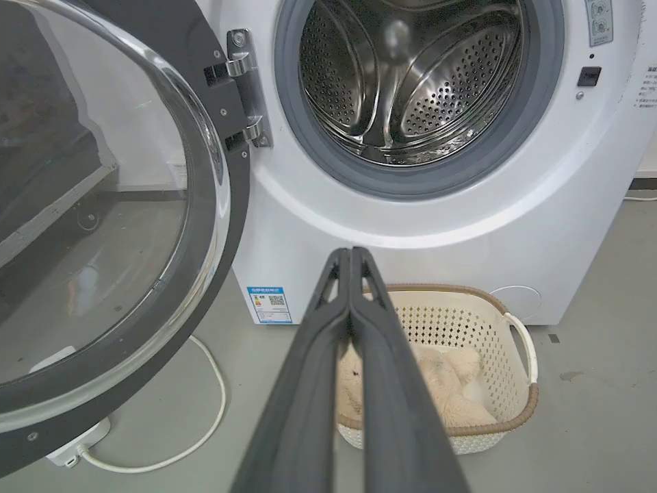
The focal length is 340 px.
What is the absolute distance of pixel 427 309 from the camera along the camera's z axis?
1.930ft

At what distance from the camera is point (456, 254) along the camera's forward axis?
52.3 cm

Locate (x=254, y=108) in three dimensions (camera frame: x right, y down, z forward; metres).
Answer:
(-0.095, -0.177, 0.432)

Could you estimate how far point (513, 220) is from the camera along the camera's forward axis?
1.542ft

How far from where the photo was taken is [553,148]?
0.414 metres

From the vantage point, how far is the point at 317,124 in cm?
45.4

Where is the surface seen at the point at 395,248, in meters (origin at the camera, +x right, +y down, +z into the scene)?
(0.106, 0.003, 0.530)

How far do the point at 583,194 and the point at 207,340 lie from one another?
0.736 m

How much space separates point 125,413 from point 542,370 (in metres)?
0.765

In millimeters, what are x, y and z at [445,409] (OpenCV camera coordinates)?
(164, 229, 458)

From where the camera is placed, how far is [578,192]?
42.7 cm

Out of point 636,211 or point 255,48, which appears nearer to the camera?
point 255,48

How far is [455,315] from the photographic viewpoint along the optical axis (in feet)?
1.907

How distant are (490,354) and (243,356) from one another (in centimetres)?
46.8

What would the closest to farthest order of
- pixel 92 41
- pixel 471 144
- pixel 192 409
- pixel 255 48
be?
1. pixel 92 41
2. pixel 255 48
3. pixel 471 144
4. pixel 192 409

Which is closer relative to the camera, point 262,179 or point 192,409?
point 262,179

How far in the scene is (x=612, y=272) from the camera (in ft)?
2.384

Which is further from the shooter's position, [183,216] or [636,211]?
[636,211]

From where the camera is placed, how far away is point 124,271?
0.346 metres

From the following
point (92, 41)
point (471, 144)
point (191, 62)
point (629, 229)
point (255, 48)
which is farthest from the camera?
point (629, 229)

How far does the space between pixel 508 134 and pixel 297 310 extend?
47.2 cm

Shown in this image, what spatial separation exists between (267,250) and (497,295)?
41.1cm

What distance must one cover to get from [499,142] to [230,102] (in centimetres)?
34.4
